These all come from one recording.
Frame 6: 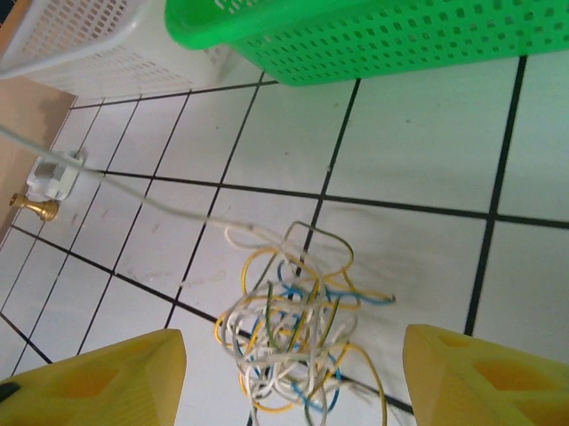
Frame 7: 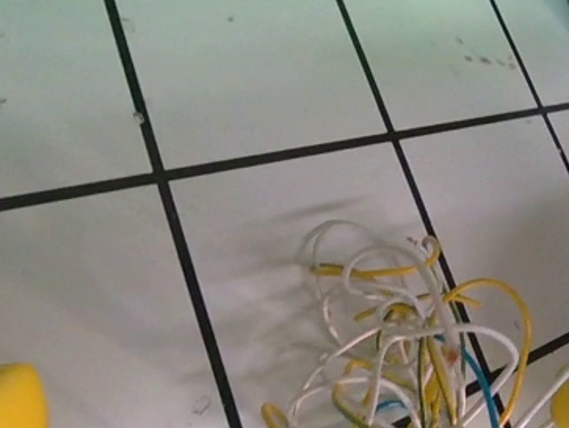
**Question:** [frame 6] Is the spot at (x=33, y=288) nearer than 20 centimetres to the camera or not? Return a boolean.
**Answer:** False

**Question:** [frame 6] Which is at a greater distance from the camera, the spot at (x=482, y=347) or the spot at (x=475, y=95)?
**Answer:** The spot at (x=475, y=95)

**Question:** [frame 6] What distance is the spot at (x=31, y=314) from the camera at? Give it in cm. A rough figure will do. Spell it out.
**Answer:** Thirty-nine centimetres

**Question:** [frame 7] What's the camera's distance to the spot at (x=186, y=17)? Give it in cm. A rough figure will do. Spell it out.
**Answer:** Twenty-two centimetres

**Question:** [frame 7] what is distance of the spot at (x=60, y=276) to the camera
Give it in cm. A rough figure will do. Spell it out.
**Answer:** Eighteen centimetres

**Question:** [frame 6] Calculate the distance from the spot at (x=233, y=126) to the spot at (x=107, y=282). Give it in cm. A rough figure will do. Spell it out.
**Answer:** Nineteen centimetres

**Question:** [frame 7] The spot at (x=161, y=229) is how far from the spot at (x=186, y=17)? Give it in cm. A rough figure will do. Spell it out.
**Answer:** Eight centimetres

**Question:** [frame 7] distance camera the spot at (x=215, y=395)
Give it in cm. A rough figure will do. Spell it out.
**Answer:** Nineteen centimetres

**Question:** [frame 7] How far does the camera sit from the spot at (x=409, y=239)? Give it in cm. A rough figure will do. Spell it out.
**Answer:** Twenty-four centimetres

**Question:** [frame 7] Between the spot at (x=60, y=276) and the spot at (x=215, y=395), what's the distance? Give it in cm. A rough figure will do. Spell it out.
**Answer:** Six centimetres

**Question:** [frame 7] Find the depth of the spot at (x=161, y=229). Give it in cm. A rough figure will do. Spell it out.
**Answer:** Nineteen centimetres

